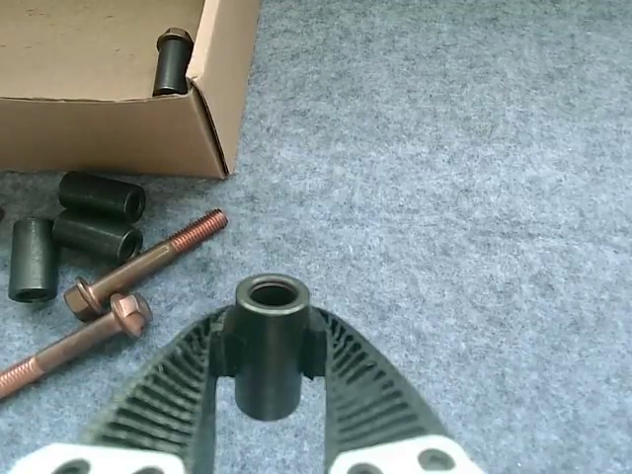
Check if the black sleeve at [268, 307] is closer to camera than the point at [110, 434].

No.

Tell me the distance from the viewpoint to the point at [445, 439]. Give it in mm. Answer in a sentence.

In camera coordinates, the point at [445, 439] has a depth of 77 millimeters.

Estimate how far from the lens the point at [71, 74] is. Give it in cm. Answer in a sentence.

The point at [71, 74] appears at a camera distance of 25.0 centimeters.

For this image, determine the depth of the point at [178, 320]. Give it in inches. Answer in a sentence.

The point at [178, 320] has a depth from the camera of 7.6 inches.

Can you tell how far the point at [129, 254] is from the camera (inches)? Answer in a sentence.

In this image, the depth of the point at [129, 254] is roughly 7.9 inches.

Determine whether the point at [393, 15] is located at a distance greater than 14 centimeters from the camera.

Yes.

